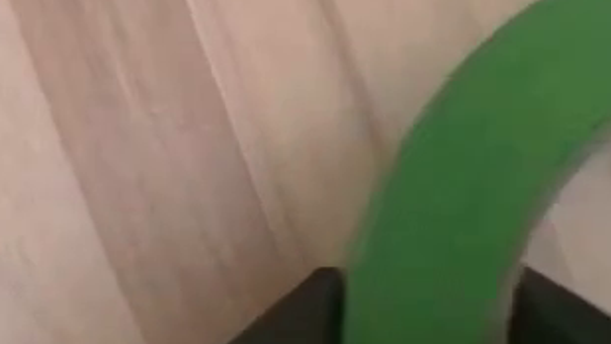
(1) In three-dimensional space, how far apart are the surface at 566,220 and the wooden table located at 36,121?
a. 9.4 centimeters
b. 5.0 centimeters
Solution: a
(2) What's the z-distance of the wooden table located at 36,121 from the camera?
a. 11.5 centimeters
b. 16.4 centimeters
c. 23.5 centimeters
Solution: a
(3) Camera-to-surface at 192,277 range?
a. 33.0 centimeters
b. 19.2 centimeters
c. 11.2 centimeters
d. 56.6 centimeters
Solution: c
